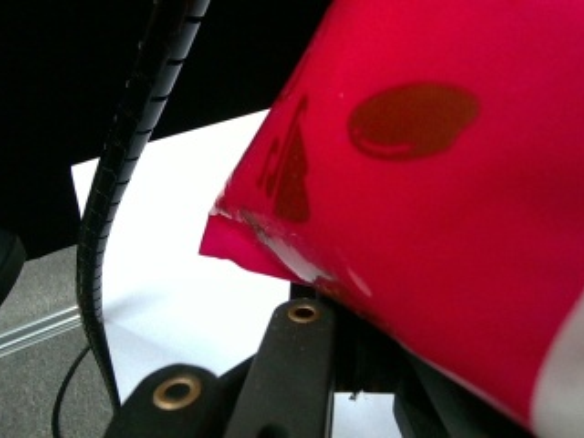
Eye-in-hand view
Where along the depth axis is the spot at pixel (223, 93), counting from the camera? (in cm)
~99 centimeters
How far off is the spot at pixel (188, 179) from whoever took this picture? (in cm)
~33 centimeters
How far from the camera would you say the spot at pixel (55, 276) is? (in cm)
~126 centimeters
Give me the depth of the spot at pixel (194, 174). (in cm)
~34 centimeters
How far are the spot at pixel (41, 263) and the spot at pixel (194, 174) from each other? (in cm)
~124 centimeters
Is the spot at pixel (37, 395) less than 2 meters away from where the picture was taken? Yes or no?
yes
